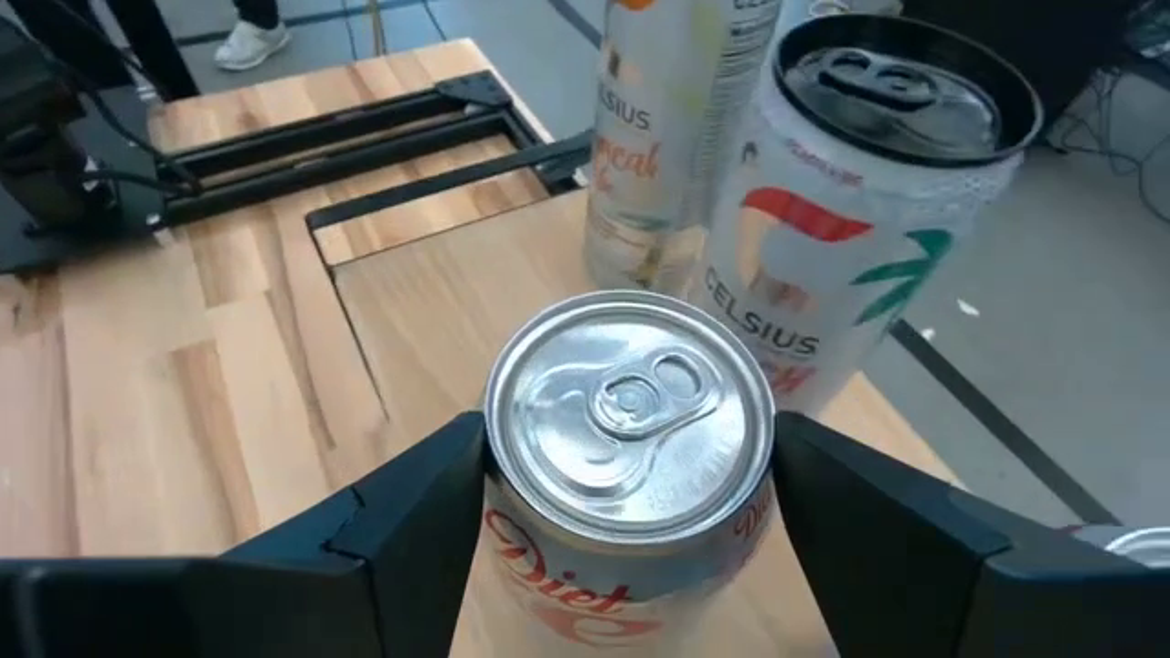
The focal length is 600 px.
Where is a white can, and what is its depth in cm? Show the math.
Position in the image: (860, 240)
Endpoints: (728, 159), (948, 253)
Size in pixels = sqrt((948 - 728)**2 + (253 - 159)**2) = 239 px
Actual size ~ 5.3 cm
Depth = focal length * actual size / size in pixels = 600 * 5.3 / 239 = 13.3 cm
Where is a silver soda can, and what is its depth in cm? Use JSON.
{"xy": [631, 459], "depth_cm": 10.2}
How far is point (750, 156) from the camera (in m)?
0.13
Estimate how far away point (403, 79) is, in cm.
63.7
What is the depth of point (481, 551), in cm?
21.5
